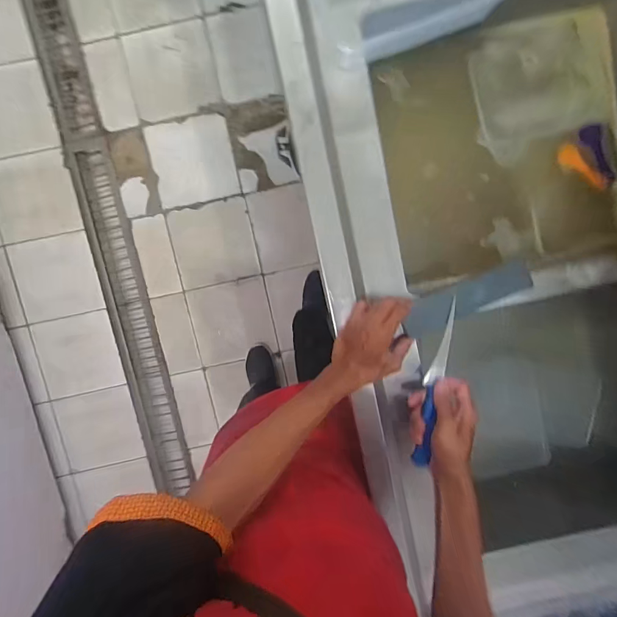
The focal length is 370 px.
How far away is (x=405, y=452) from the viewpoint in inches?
22.71

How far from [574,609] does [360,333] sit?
60.9 cm

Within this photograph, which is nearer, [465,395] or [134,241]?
[465,395]

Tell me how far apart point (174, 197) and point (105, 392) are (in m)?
0.802

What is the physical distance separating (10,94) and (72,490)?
1.475m

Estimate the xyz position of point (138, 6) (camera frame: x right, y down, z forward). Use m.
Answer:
(-0.577, -1.027, 1.260)

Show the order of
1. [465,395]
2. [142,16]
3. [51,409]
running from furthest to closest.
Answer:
[51,409] > [142,16] > [465,395]

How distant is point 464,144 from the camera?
68.1cm

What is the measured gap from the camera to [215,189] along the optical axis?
4.466 feet

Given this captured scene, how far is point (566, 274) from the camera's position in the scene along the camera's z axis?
0.567m

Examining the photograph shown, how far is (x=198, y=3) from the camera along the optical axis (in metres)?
1.269

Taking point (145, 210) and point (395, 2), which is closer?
point (395, 2)

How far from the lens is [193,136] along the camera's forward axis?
133.7 cm

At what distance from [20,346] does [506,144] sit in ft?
5.502

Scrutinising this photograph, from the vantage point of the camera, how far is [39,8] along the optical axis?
1328mm

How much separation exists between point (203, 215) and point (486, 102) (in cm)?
100.3

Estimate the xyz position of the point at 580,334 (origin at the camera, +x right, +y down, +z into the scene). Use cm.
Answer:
(53.8, 5.1, 73.5)

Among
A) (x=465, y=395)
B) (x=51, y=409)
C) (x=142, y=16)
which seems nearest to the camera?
(x=465, y=395)

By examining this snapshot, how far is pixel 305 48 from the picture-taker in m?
0.507

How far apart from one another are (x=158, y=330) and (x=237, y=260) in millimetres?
406

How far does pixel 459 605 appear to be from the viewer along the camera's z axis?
44.6 cm

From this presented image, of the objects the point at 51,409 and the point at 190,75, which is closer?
the point at 190,75

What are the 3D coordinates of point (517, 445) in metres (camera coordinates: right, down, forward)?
(0.408, 0.268, 0.722)
